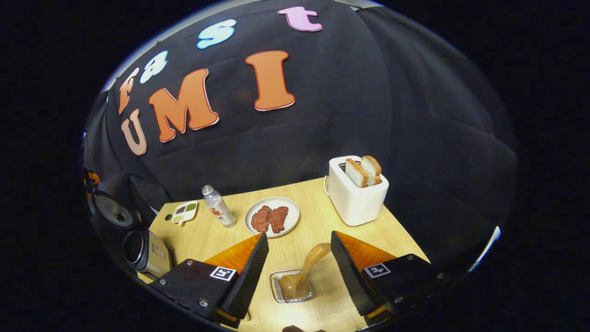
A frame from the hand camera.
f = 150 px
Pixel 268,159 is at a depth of 65.8 cm.
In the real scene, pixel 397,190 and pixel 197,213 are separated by 102.2 cm, point to point.
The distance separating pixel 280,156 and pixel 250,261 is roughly 58.9 cm.
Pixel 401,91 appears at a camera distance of 46.3 cm.
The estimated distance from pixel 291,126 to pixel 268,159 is 19.4 cm.
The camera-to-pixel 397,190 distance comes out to 65.4 cm.
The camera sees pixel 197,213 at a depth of 56.7 cm.
